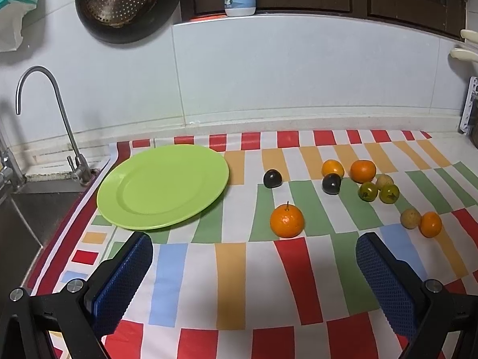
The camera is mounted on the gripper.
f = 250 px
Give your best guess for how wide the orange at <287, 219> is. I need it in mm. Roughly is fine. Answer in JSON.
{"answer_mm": 39}
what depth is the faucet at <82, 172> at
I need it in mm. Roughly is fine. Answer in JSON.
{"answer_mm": 402}
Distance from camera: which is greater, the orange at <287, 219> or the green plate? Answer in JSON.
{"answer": "green plate"}
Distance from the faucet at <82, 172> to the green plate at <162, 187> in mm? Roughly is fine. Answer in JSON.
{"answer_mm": 197}
